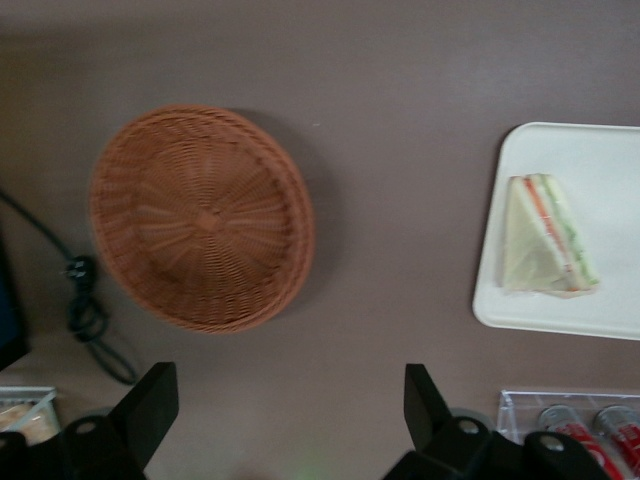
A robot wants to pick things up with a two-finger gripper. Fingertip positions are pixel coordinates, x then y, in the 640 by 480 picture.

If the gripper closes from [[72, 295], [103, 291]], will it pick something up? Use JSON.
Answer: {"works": false, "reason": "misses"}

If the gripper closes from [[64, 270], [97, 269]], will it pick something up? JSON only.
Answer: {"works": true}

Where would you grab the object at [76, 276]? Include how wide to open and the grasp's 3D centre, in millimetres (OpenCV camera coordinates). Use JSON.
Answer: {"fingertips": [[73, 245], [86, 298]], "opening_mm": 83, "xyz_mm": [-354, 39, 564]}

